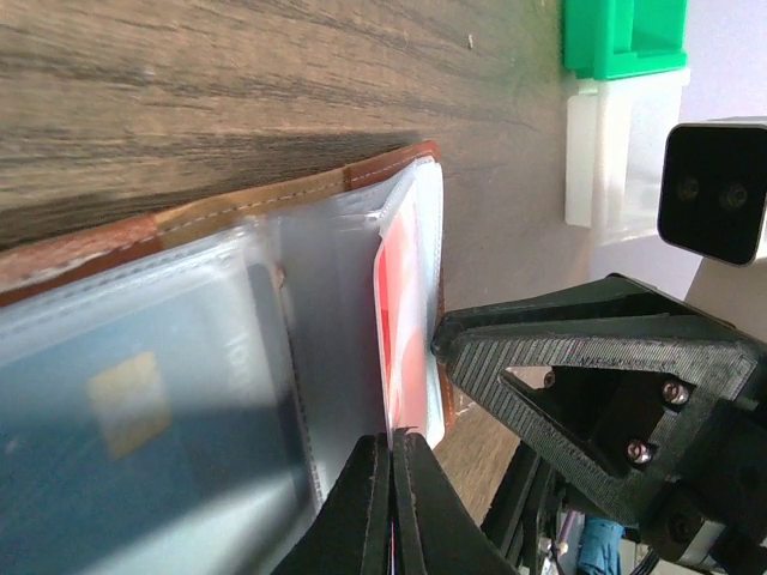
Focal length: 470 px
**In image coordinates where x increases rightward, what sign, positive or negative, does the horizontal displacement from the red-and-white credit card @ column 405, row 300 to the blue card @ column 155, row 394 have?
Options: negative | positive**
negative

**Does reaching the red-and-white credit card @ column 405, row 300 with the camera take a longer move than reaching the blue card @ column 155, row 394?
Options: yes | no**
yes

**To carry something from the blue card @ column 155, row 394 over to the red-and-white credit card @ column 405, row 300, which direction in the camera image does the arm travel, right or left?
Options: left | right**
right

